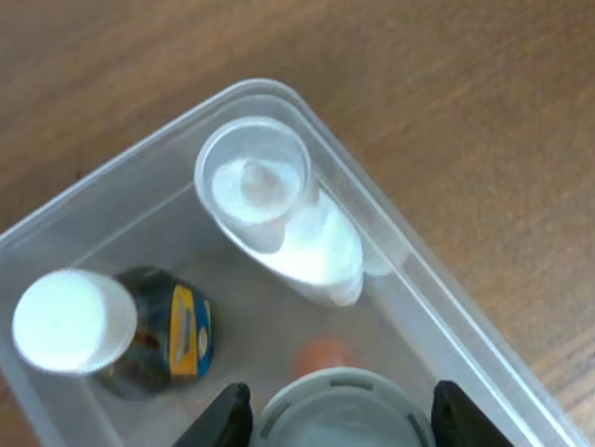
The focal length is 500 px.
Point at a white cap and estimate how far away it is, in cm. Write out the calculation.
Position in the image: (76, 308)
Edges: (74, 269), (74, 373)
Apparent size = 373 - 269 = 104 px
Actual size ≈ 3.1 cm
Distance from the camera = focal length · actual size / apparent size = 500 · 3.1 / 104 = 14.9 cm
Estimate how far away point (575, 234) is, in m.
0.274
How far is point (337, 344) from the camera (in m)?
0.258
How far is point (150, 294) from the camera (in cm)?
18.5
